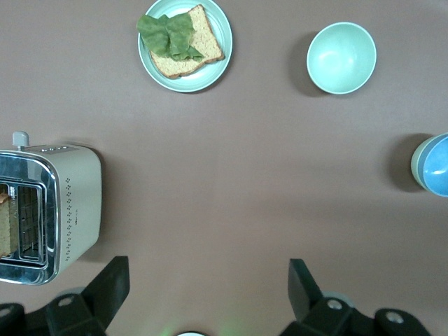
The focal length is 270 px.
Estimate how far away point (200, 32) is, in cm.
55.7
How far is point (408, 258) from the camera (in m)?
0.649
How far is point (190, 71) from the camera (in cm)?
57.4
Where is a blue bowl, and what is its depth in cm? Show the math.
Location: (437, 165)
Edges: (429, 138), (429, 190)
Apparent size = 190 - 138 = 52 px
Real size ≈ 10.6 cm
Distance = focal length * real size / apparent size = 270 * 10.6 / 52 = 55.0 cm
